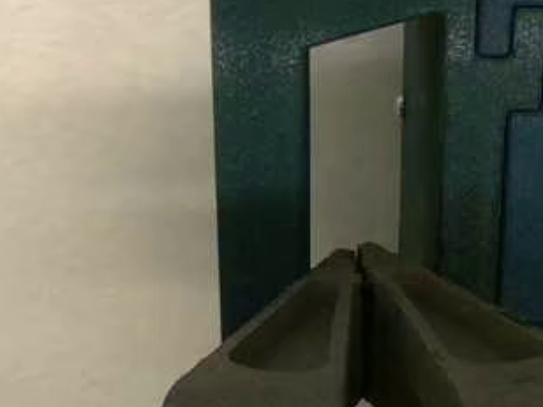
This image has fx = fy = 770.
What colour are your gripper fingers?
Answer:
Dark grey
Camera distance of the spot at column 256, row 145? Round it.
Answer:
Approx. 5 inches
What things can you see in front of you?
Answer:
A dark teal panel with an opening, a blue piece at the right, a pale surface and two gripper fingers
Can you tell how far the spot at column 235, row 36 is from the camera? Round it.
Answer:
Approx. 5 inches
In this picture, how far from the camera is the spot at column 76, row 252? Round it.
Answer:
Approx. 9 inches
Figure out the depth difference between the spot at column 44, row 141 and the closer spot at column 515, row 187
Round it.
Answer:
Approx. 4 inches
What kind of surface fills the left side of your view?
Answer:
It is a plain, pale cream surface.
